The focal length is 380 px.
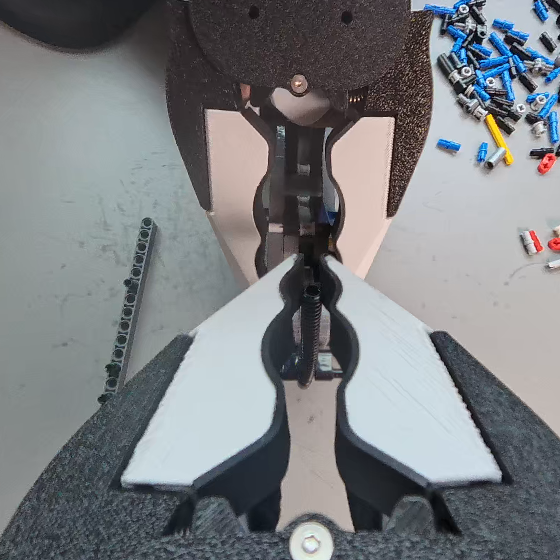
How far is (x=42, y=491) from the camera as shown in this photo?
64mm

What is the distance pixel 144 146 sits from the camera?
26.7 centimetres

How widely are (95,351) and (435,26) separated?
1.100ft

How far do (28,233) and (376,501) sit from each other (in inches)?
10.16

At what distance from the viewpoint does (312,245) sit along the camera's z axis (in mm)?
198

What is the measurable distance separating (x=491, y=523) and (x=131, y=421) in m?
0.064

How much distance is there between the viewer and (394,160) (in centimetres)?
15.3

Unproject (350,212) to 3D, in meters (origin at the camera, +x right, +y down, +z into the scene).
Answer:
(0.032, -0.029, 0.164)

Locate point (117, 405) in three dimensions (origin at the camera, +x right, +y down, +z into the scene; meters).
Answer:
(-0.032, 0.025, 0.079)

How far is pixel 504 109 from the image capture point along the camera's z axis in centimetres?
27.2

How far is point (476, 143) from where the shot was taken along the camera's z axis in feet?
0.887

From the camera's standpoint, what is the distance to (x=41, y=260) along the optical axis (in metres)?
0.247

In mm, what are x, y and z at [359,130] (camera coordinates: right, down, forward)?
(32, -57, 149)

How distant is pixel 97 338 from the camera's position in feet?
0.771

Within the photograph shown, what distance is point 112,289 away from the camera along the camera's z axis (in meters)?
0.243
